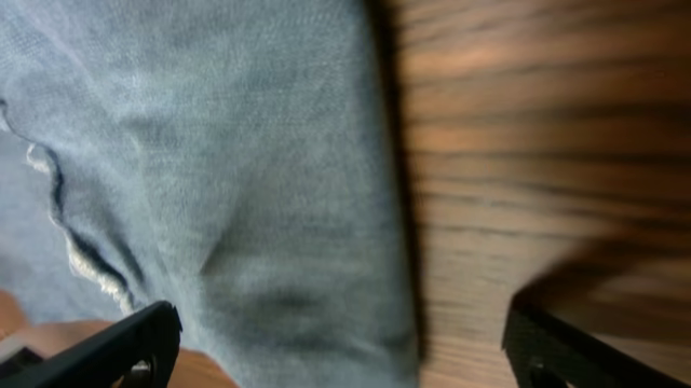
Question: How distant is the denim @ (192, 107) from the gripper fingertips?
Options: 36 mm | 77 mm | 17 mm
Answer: 77 mm

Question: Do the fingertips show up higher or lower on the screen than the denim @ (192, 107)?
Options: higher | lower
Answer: lower

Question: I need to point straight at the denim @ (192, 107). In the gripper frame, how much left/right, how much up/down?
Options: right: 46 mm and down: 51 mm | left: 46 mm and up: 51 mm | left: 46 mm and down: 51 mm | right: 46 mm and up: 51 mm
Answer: left: 46 mm and up: 51 mm

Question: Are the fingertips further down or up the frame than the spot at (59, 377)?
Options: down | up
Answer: up

